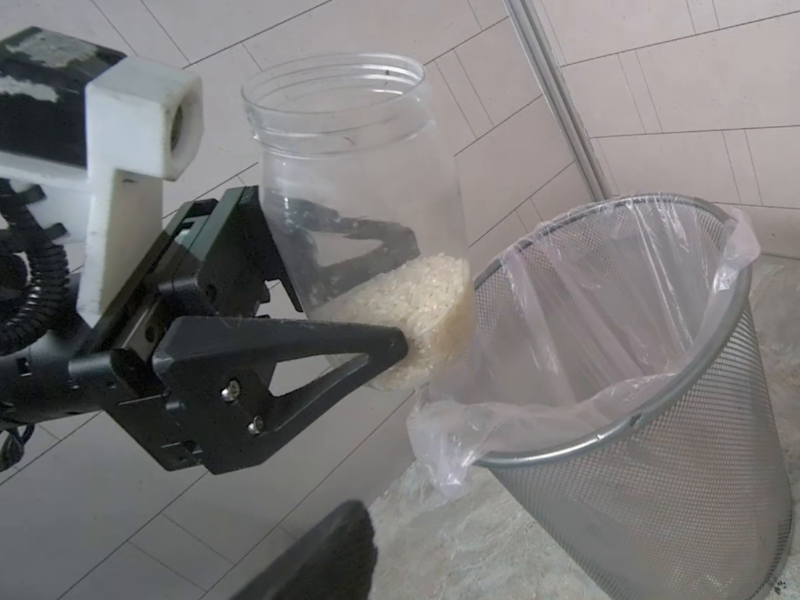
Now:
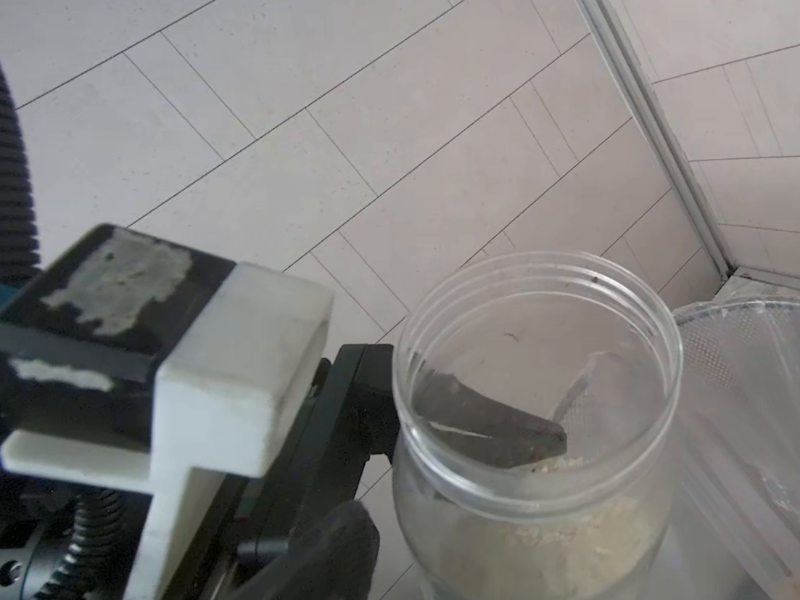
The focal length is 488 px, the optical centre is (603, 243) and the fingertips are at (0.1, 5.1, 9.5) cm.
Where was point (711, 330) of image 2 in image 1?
[596, 225]
